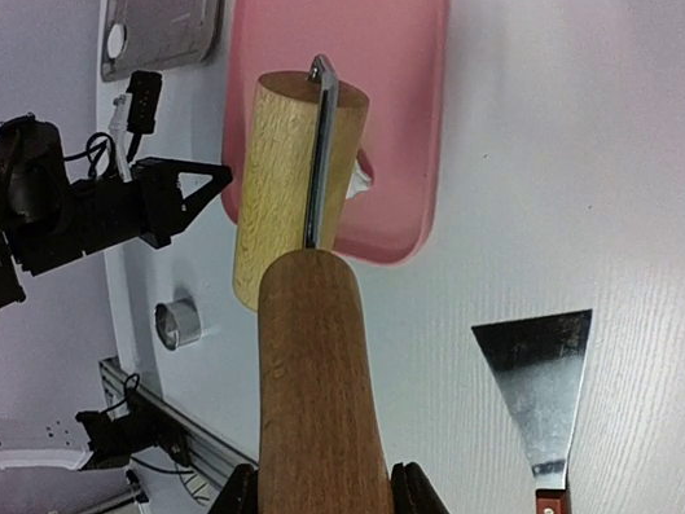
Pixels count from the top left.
Give me the difference in range between the point at 175,470 and the point at 27,212, the first being farther. [centimeters] A rough figure will do. Leave out the unit.
39
whether the point at 301,87 is farther from the viewer than the point at 508,255
True or false?
False
What's the as-the-crow-flies distance from the point at 508,255 to the point at 159,165 (centimeters)? A rough figure will do. Leave out the unit.
27
Pick the farther one: the point at 613,361 or the point at 421,251.
point at 421,251
In this picture, how far from the camera is the point at 159,165 (centimeters)? A rough figure will do. Leave out the unit.
34
